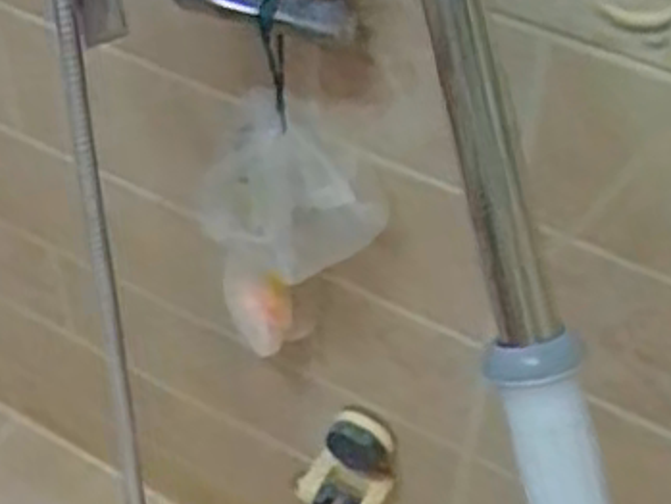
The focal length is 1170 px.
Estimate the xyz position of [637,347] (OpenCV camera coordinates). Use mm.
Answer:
(201, 63, 789)

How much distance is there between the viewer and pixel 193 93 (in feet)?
2.82

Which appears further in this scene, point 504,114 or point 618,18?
point 618,18

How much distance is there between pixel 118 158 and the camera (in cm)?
94.1

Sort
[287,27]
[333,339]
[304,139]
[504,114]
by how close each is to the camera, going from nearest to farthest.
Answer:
1. [504,114]
2. [287,27]
3. [304,139]
4. [333,339]

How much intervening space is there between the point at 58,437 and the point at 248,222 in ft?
2.19

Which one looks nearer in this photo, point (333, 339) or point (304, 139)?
point (304, 139)

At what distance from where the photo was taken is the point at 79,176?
1003 millimetres

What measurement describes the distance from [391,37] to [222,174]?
156mm

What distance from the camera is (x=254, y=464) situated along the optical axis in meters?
1.21

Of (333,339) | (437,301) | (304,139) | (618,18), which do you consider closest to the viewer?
(618,18)

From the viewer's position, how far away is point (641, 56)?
24.89 inches

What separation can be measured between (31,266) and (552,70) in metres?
0.69

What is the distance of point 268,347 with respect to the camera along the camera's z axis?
37.83 inches

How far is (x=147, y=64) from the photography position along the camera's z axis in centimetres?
85.1

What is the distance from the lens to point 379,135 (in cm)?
78.4

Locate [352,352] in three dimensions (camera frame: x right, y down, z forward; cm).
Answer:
(1.5, 8.9, 103.8)

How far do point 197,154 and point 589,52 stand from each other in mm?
355

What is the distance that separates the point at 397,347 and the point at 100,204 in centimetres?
28.6

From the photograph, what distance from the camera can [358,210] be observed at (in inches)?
31.25

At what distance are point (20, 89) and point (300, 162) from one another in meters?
0.29

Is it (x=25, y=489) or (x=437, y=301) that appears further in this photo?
(x=25, y=489)

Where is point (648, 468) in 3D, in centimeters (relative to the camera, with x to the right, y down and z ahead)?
(23.5, 16.2, 89.2)
